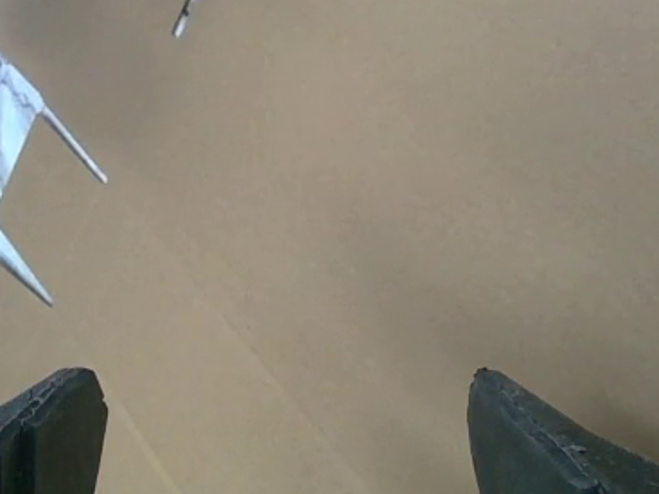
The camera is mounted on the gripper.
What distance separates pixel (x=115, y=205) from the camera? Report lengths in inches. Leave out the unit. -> 11.6
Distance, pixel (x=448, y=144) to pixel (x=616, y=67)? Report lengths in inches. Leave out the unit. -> 1.8
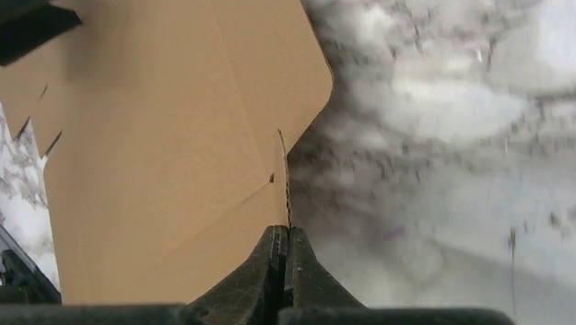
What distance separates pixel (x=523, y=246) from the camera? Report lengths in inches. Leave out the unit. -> 5.9
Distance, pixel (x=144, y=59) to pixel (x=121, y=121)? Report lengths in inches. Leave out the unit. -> 2.3
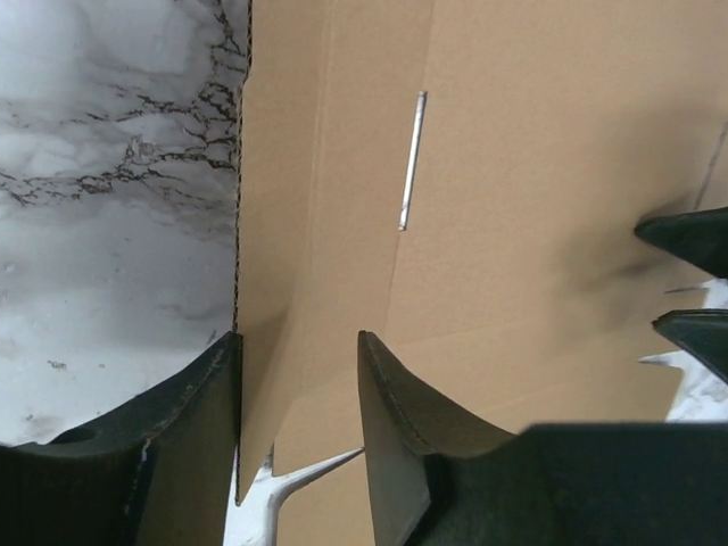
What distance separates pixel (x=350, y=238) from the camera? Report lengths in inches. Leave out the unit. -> 8.3
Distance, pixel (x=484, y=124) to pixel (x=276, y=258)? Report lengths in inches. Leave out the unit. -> 4.6
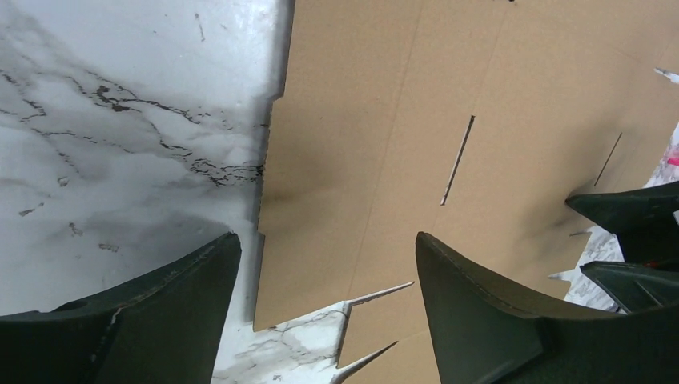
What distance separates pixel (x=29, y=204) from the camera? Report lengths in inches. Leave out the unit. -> 4.2
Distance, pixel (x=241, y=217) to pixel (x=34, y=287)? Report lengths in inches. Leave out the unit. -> 2.9
